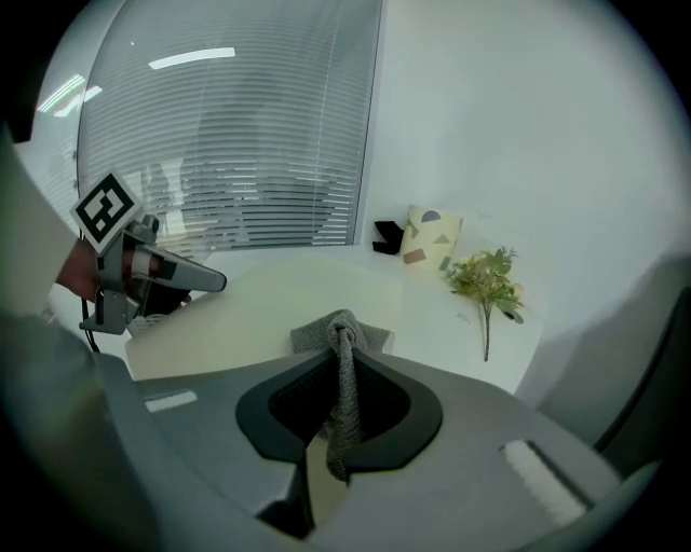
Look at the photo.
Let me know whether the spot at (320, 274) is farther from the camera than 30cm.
Yes.
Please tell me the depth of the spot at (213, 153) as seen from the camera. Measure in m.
About 0.334m.
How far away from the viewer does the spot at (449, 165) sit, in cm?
About 44.9cm.
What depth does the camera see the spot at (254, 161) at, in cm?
About 39.8cm.
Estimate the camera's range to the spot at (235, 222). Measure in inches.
About 18.2in.
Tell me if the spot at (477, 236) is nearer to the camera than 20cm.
No.
